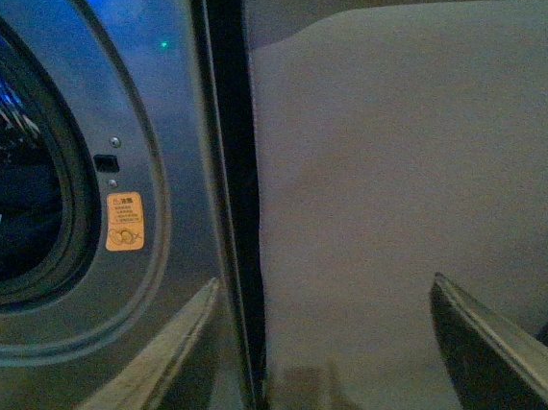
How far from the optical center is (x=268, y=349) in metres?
0.458

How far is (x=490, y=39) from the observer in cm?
24.5

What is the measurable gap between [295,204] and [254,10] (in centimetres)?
15.7

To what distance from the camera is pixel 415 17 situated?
0.244 meters

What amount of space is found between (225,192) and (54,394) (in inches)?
15.15

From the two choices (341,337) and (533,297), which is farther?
(341,337)

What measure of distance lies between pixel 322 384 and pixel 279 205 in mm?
269

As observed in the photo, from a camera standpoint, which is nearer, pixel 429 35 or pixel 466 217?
pixel 429 35

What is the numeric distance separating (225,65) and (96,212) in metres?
0.177

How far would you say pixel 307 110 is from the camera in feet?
0.944

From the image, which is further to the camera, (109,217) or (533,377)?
(109,217)

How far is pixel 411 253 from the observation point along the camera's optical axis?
1.134 feet

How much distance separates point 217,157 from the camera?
0.311 m

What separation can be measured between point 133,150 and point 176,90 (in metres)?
0.066

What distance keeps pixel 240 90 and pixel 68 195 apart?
0.177 metres

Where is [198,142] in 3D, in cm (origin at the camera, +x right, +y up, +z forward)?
(-5.7, 4.8, 29.4)

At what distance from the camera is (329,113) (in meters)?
0.286

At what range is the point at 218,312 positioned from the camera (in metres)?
0.089

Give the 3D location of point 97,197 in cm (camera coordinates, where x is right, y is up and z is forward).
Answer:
(-15.4, 0.7, 33.9)

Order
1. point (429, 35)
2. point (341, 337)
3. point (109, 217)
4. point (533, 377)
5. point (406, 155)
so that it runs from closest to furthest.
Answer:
point (533, 377) → point (429, 35) → point (406, 155) → point (109, 217) → point (341, 337)

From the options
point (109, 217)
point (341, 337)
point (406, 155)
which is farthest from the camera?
point (341, 337)

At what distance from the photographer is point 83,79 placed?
27.8 centimetres

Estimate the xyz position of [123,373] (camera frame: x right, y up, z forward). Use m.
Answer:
(-0.026, -0.030, 0.068)
